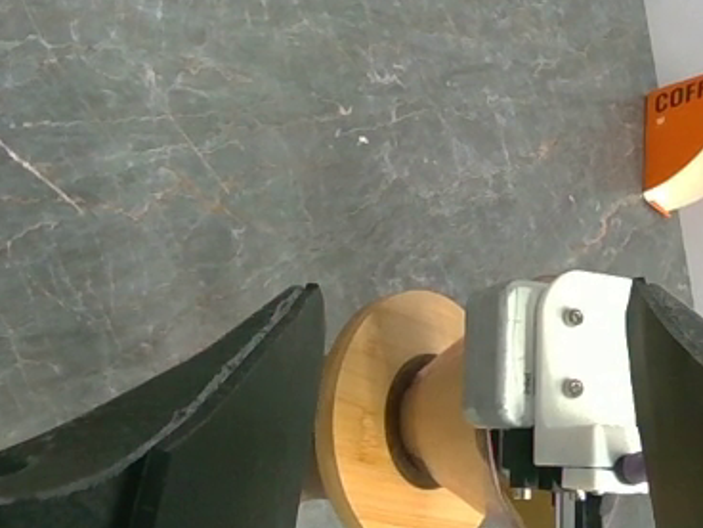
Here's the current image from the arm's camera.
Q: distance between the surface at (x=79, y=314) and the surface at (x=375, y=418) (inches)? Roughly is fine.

7 inches

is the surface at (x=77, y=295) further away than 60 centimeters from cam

No

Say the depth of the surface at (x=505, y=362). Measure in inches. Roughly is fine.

9 inches

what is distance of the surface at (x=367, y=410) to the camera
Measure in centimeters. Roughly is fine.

36 centimeters

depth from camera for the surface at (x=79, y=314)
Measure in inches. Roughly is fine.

17 inches

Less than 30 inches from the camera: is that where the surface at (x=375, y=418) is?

Yes

